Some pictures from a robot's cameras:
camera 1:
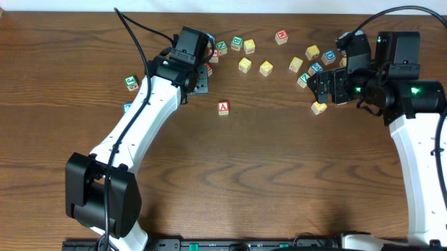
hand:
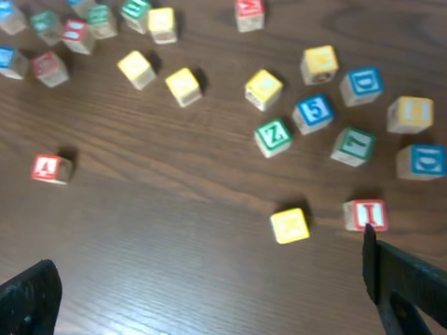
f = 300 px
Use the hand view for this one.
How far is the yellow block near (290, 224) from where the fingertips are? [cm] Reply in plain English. approx 23.5 cm
